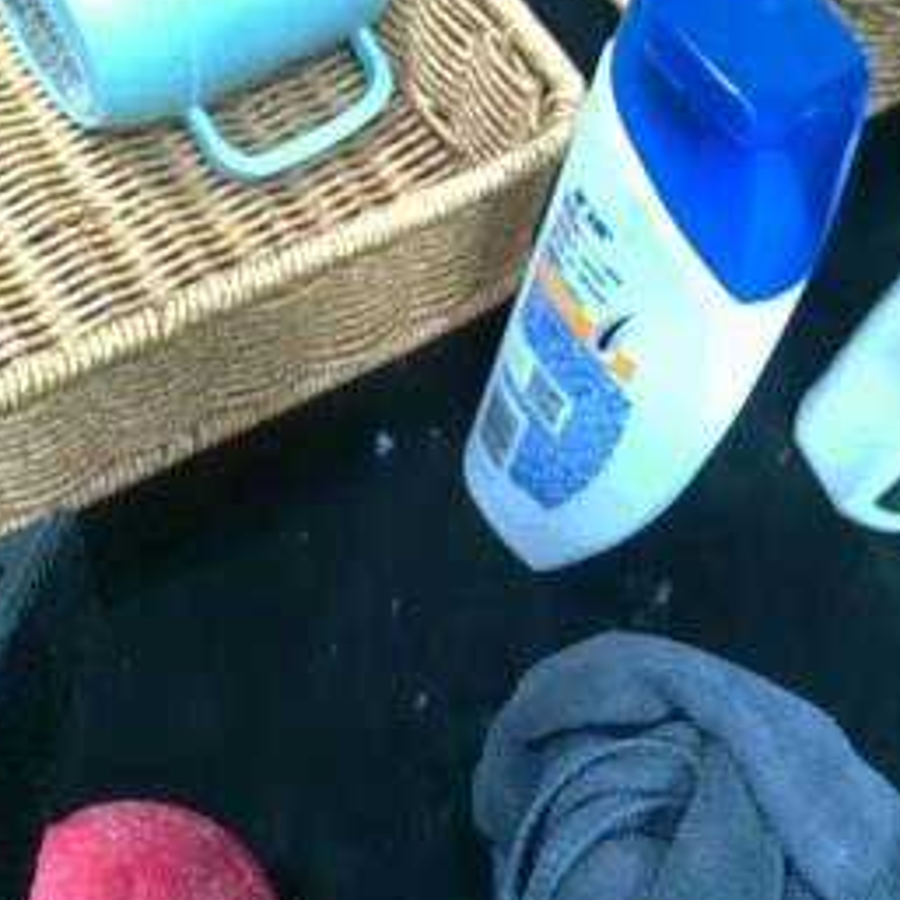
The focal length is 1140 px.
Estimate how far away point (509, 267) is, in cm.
33.7
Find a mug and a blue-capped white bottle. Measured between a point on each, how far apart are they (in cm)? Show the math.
Mug: at (155, 26), depth: about 30.4 cm
Blue-capped white bottle: at (695, 208), depth: about 19.7 cm
Difference across the image: about 14.6 cm
Depth difference = 30.4 - 19.7 = 10.7 cm
Total distance = sqrt(difference across the image^2 + depth difference^2) = sqrt(14.6^2 + 10.7^2) = 18.1 cm
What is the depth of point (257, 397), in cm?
31.5
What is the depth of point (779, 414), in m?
0.357
